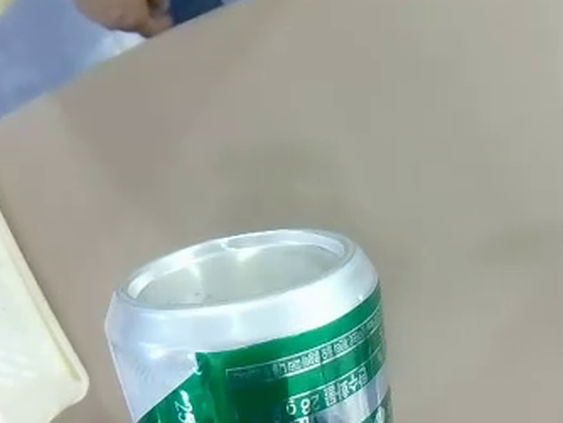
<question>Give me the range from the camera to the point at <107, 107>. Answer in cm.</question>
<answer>About 46.9 centimetres</answer>
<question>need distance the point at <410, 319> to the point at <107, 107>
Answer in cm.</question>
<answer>About 29.1 centimetres</answer>
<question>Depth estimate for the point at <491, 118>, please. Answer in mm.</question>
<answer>About 480 millimetres</answer>
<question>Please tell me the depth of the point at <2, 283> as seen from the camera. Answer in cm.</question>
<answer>About 38.9 centimetres</answer>
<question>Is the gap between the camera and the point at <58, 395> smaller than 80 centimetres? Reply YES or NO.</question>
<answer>YES</answer>
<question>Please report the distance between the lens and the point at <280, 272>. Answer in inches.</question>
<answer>About 4.3 inches</answer>
